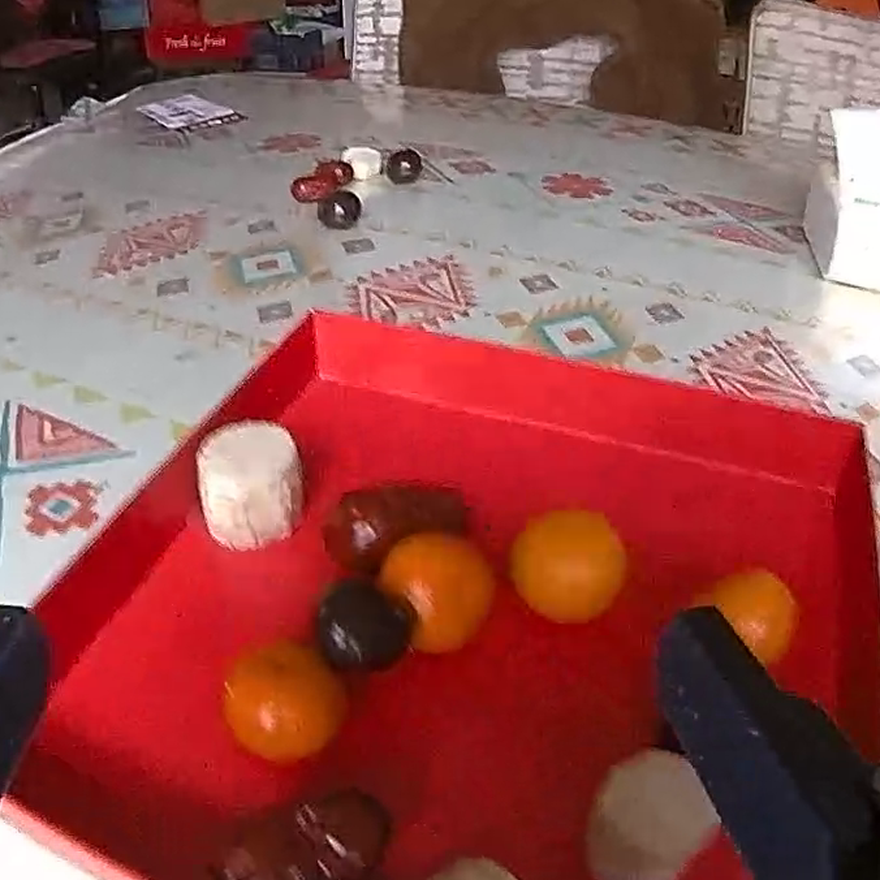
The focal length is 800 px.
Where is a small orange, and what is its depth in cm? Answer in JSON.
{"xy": [441, 577], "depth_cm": 21.9}
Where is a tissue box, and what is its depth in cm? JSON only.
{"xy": [868, 247], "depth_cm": 39.4}
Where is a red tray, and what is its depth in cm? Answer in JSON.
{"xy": [486, 753], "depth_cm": 20.0}
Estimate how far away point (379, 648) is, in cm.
20.2
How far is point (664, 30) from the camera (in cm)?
83.1
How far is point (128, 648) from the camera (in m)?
0.23
